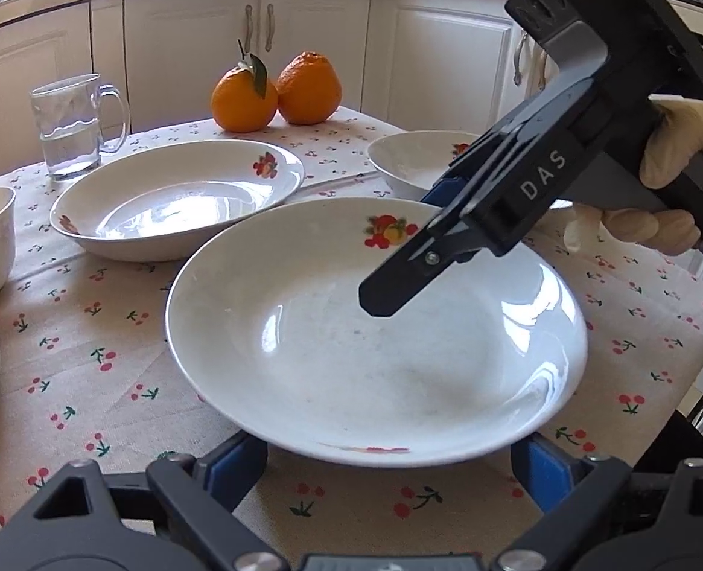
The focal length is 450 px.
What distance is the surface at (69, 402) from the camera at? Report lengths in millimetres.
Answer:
roughly 171 millimetres
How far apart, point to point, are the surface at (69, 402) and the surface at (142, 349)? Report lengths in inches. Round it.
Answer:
roughly 2 inches
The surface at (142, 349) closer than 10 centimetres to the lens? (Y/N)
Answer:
N
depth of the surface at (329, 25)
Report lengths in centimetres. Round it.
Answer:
roughly 123 centimetres
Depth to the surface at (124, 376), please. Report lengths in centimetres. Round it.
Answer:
roughly 19 centimetres
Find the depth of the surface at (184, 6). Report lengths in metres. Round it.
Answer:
roughly 0.96 metres
